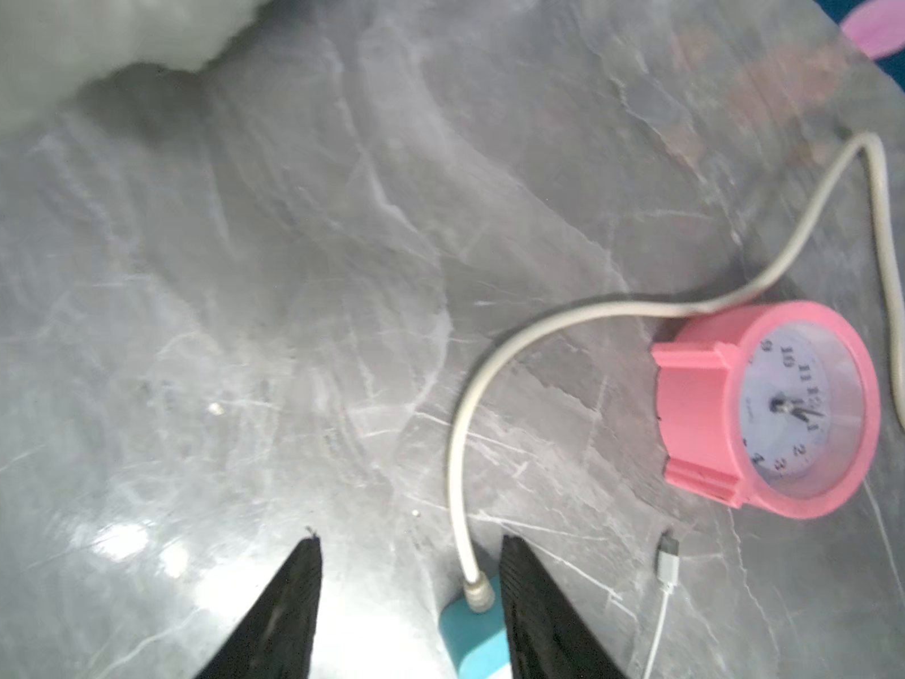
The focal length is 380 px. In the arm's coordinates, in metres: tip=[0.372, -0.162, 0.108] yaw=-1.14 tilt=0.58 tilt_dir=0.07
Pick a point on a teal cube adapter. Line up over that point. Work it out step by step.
Teal cube adapter: at (475, 632)
Spot straight below the gripper: (374, 464)
Error right in the picture ≈ 0.044 m
Error up in the picture ≈ -0.067 m
Picture right, in the arm's axes = (cos(yaw), sin(yaw)) = (cos(-1.14), sin(-1.14)) = (0.418, -0.909)
Picture up, in the arm's axes = (-sin(yaw), cos(yaw)) = (0.909, 0.418)
Move = error right * picture right + error up * picture up = 0.044 * (0.418, -0.909) + (-0.067) * (0.909, 0.418) = (-0.043, -0.068) m
Target = tip + move = (0.372, -0.162) + (-0.043, -0.068) = (0.329, -0.230) m
Length of the move = sqrt((-0.043)^2 + (-0.068)^2) = 0.080 m
Lined up already (within 0.02 m)? 0.080 >= 0.02, so no
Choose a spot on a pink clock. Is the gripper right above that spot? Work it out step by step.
Pink clock: at (769, 394)
Spot straight below the gripper: (374, 464)
Error right in the picture ≈ 0.198 m
Error up in the picture ≈ 0.031 m
Picture right, in the arm's axes = (cos(yaw), sin(yaw)) = (cos(-1.14), sin(-1.14)) = (0.418, -0.909)
Picture up, in the arm's axes = (-sin(yaw), cos(yaw)) = (0.909, 0.418)
Move = error right * picture right + error up * picture up = 0.198 * (0.418, -0.909) + 0.031 * (0.909, 0.418) = (0.111, -0.167) m
Target = tip + move = (0.372, -0.162) + (0.111, -0.167) = (0.483, -0.329) m
Length of the move = sqrt(0.111^2 + (-0.167)^2) = 0.201 m
Lined up (within 0.02 m)? 0.201 >= 0.02, so no
